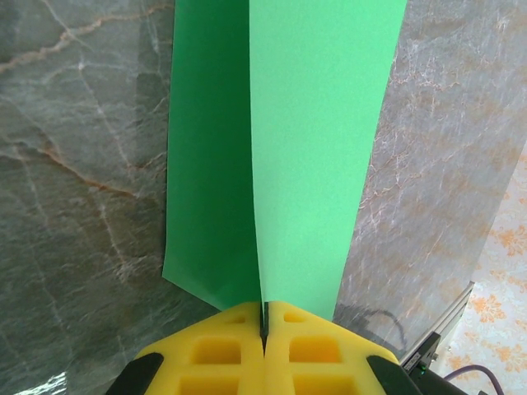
Q1. From the gripper's perspective, how far above or below its aim is the paper @ 297,109? Roughly is fine.
A1. Up 5cm.

Q2. If the end effector travels 2cm straight along where it's pointed, does it stop short of the paper @ 297,109? Reply YES or NO.
A2. YES.

Q3. What's the lateral misalignment of the paper @ 297,109 relative to the jaws? Roughly is fine.
A3. Right 1cm.

